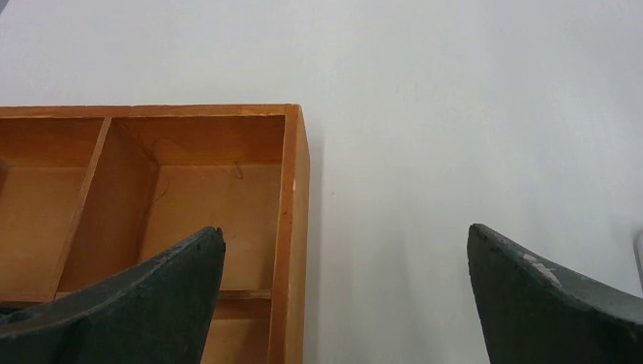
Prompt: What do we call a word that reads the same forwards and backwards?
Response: A word that reads the same in both directions is called a palindrome.

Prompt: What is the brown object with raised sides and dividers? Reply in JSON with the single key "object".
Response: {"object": "wooden tray with compartments"}

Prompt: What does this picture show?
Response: A wooden tray divided into compartments sits on a plain pale surface, with two dark gripper fingers reaching in from the bottom of the view.

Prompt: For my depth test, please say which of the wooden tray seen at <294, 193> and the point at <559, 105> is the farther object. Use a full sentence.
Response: Looking at the wooden tray seen at <294, 193> and the point at <559, 105>, the one further back is the point at <559, 105>.

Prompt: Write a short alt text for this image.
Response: Gripper above a divided wooden organizer

